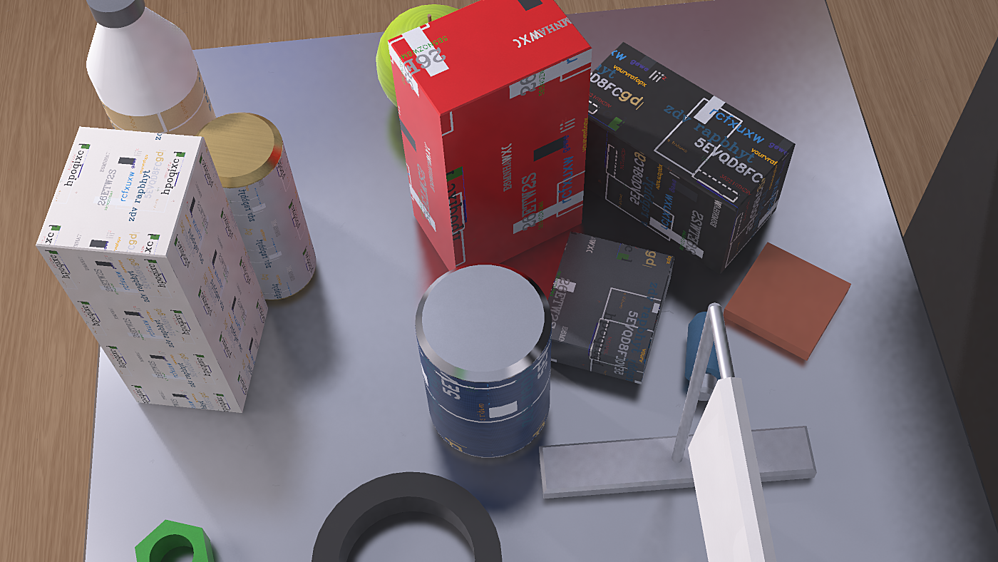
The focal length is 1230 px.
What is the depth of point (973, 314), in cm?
111.8
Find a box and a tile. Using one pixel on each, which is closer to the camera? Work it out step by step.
Box: pixel (494, 126), depth ≈ 68.4 cm
Tile: pixel (786, 300), depth ≈ 77.8 cm
Depths: 68.4 < 77.8
Closer: box
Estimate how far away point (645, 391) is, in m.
0.759
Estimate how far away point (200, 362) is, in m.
0.702
